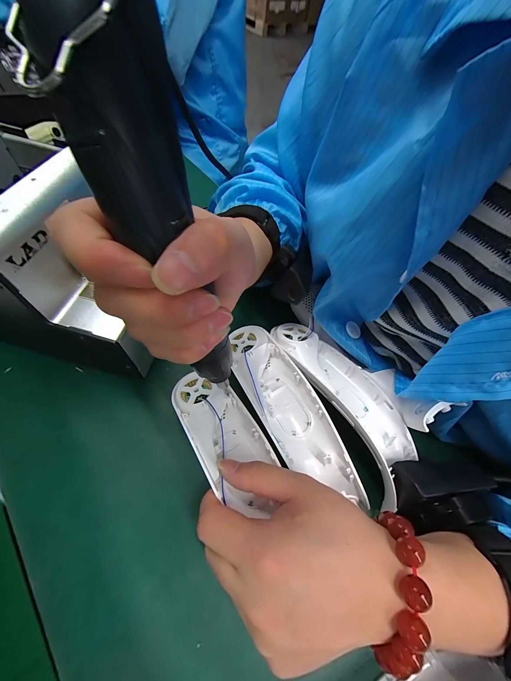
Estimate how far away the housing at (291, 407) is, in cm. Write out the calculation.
Endpoints: (256, 326), (362, 509)
Actual size: about 18.8 cm
Size in pixels = sqrt((362 - 256)^2 + (509 - 326)^2) = 211 px
Focal length: about 260 px
Depth = focal length * actual size / size in pixels = 260 * 18.8 / 211 = 23.2 cm
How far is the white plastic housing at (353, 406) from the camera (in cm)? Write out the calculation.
Endpoints: (279, 325), (395, 511)
Actual size: about 21.0 cm
Size in pixels = sqrt((395 - 279)^2 + (511 - 325)^2) = 219 px
Depth = focal length * actual size / size in pixels = 260 * 21.0 / 219 = 24.9 cm
